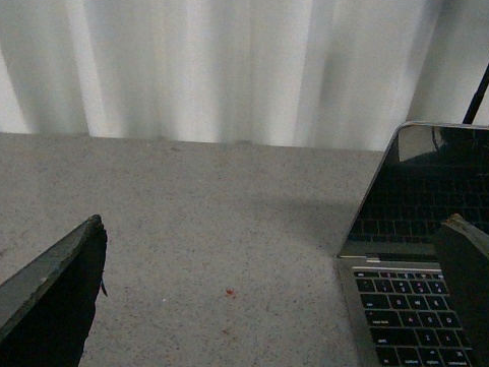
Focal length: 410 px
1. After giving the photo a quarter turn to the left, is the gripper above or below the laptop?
Below
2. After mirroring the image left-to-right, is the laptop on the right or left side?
Left
